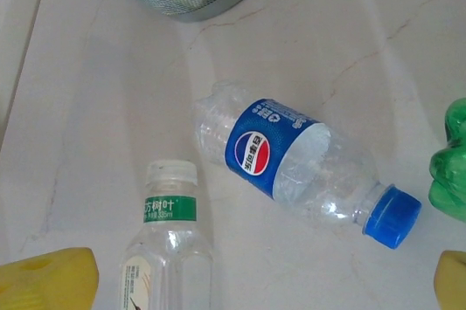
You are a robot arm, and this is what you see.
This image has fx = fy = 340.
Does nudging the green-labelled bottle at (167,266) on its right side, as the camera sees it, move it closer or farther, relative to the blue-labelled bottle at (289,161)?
farther
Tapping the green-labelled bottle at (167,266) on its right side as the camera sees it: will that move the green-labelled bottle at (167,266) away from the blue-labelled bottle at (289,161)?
yes
